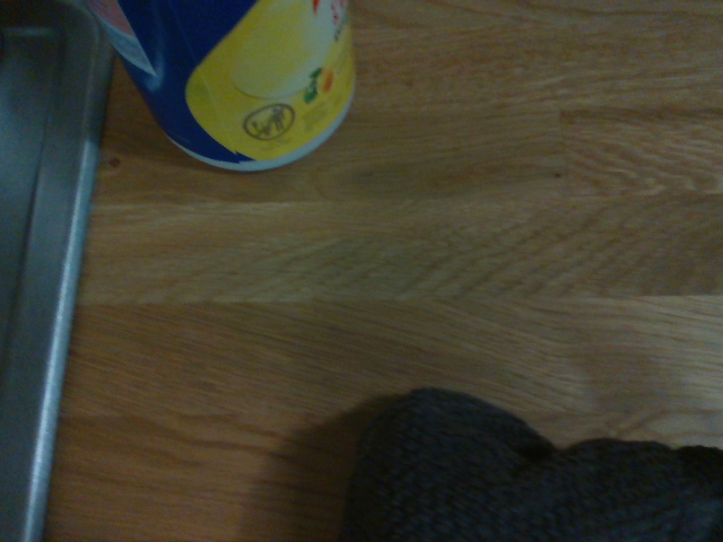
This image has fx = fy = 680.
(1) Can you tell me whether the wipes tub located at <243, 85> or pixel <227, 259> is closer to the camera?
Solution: wipes tub located at <243, 85>
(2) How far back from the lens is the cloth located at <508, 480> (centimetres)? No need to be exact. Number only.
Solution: 21
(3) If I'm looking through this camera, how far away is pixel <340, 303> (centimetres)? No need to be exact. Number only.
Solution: 30
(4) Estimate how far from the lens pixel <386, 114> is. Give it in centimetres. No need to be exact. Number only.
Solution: 33
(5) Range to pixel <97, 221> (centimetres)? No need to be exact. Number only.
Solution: 31
